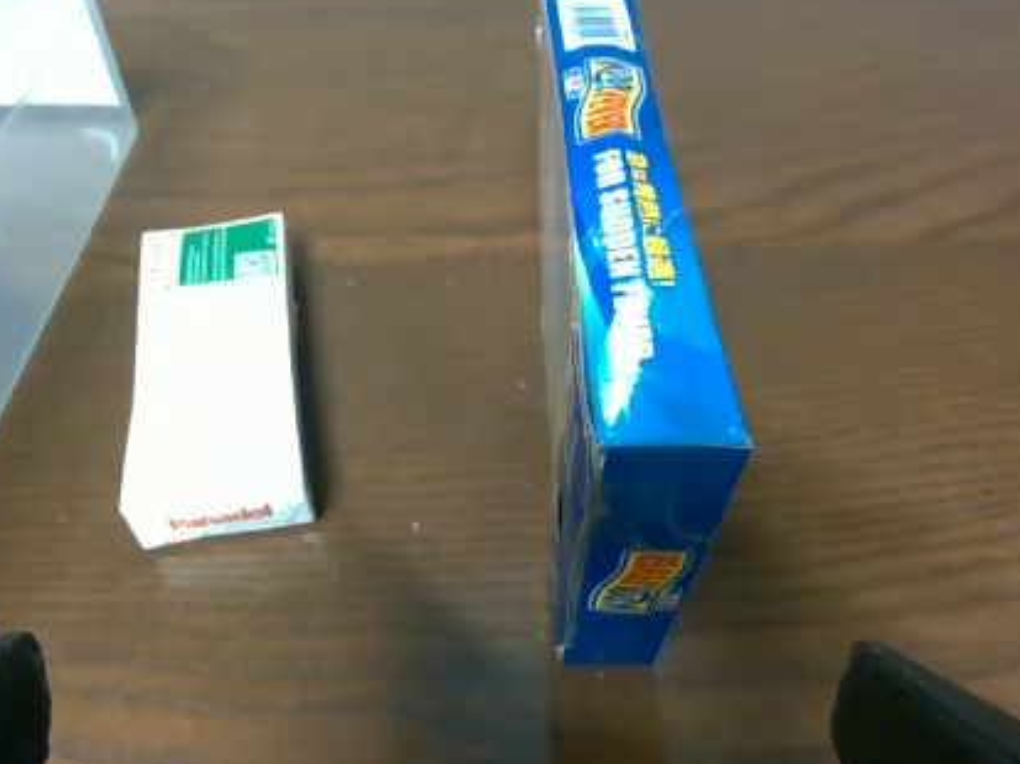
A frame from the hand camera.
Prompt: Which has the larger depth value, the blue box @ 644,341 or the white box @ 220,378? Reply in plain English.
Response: I'd go with the white box.

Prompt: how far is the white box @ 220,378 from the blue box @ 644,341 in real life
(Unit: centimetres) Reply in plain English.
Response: approx 14.6 centimetres

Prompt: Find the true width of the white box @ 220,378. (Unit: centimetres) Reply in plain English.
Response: I'd put it at 4.9 centimetres.

